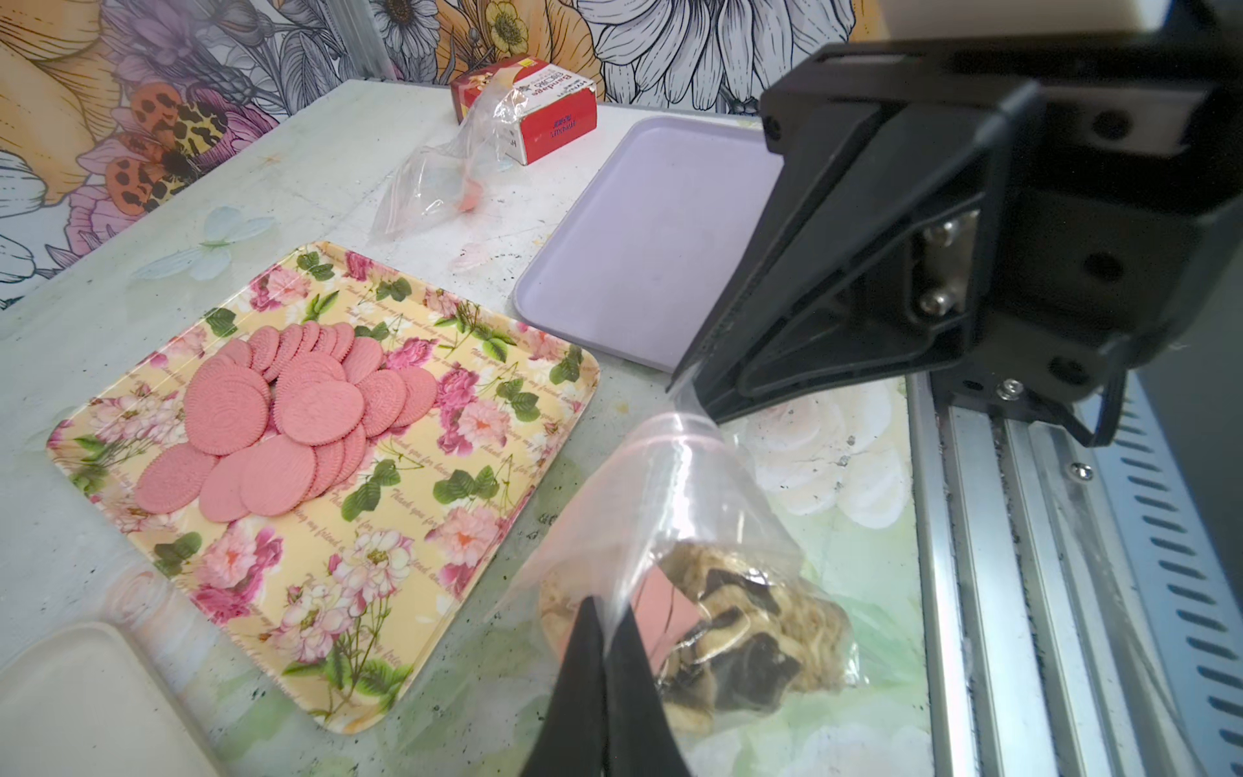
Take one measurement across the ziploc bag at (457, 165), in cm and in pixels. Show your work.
Physical span ≈ 18.4 cm
Edges: (380, 240), (518, 108)
Span in pixels = sqrt((518 - 380)^2 + (240 - 108)^2) = 191 px
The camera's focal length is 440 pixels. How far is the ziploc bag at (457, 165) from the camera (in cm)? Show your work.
Depth = focal length * physical span / span in pixels = 440 * 18.4 / 191 = 42.4 cm
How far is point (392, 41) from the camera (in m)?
0.67
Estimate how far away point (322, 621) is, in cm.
21.6
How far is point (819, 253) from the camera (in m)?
0.10
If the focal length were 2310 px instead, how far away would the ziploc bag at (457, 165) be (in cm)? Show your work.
Depth = focal length * physical span / span in pixels = 2310 * 18.4 / 191 = 222.5 cm
